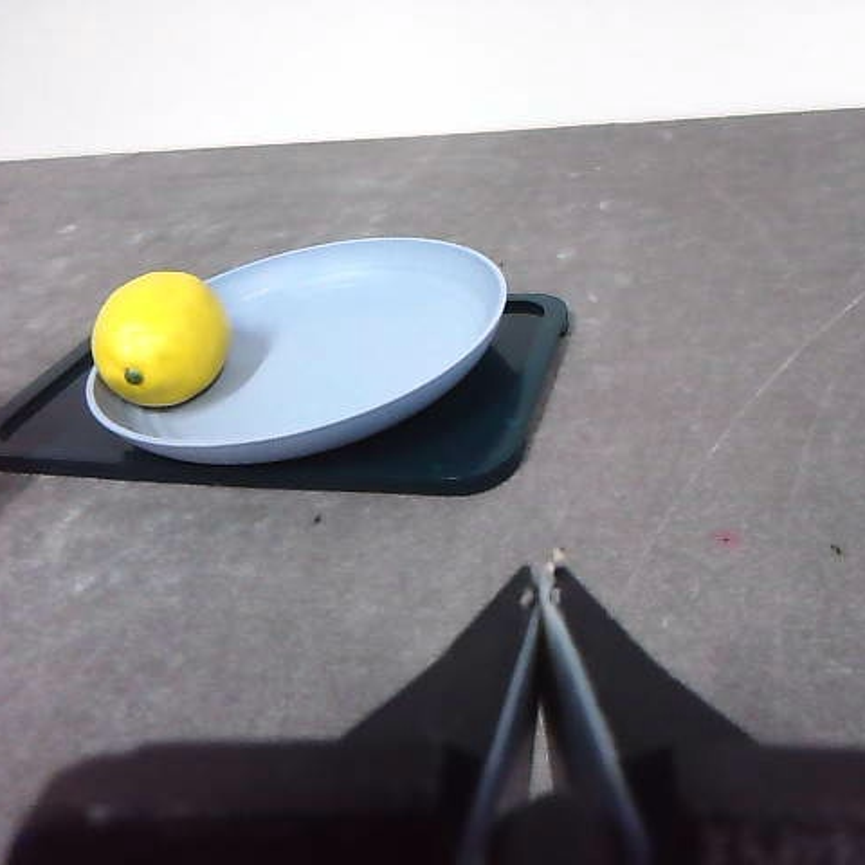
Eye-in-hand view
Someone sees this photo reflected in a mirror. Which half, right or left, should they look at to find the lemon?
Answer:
Right
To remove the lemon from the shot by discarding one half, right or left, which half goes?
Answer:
Left
